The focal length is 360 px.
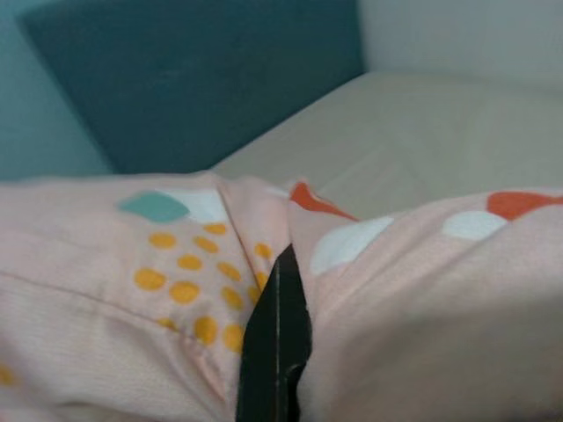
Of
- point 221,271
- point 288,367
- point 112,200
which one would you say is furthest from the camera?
point 112,200

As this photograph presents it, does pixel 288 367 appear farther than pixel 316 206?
No

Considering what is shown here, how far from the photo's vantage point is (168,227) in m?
0.100

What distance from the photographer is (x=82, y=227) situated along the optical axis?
9.3cm

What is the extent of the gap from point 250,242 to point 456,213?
0.179ft

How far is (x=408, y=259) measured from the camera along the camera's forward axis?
0.212ft

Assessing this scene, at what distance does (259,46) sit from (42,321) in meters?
0.938

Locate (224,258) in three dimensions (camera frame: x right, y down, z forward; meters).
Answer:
(-0.015, 0.014, 0.093)

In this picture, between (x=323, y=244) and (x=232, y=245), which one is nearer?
(x=323, y=244)

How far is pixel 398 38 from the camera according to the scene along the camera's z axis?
92.6cm

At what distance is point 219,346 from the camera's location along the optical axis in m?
0.073

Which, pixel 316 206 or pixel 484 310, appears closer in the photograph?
pixel 484 310

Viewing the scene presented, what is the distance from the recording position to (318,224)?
9.4cm

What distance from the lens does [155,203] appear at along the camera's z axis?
0.115 metres

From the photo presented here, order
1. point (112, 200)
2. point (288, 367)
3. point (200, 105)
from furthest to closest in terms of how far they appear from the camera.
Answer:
point (200, 105) → point (112, 200) → point (288, 367)

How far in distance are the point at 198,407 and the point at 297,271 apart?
0.107 feet

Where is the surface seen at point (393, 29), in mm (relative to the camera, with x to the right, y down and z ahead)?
(291, -462, 924)

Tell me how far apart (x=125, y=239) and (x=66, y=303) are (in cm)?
2.0

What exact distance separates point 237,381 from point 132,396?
20 mm

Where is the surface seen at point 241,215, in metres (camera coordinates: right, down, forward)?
(-0.013, 0.003, 0.114)

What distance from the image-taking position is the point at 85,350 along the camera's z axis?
70mm

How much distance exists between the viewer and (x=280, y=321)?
66mm

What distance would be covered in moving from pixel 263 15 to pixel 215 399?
96.4cm
